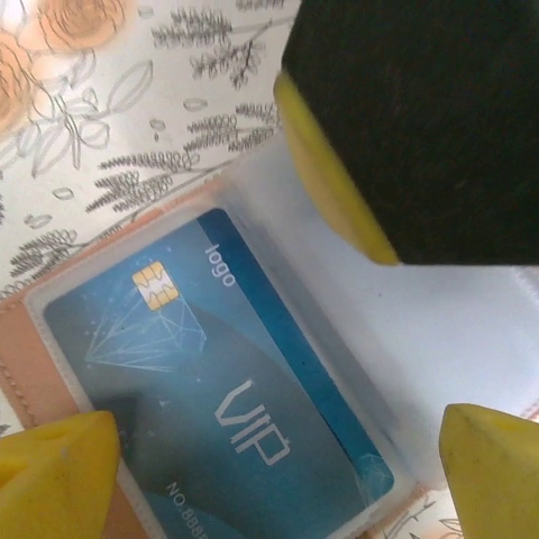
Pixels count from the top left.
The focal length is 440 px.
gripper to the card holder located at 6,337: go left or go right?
left
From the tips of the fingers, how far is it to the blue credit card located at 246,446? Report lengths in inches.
approximately 0.8 inches
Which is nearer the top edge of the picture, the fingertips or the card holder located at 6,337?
the card holder located at 6,337
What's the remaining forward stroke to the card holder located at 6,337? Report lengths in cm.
approximately 2.8 centimetres
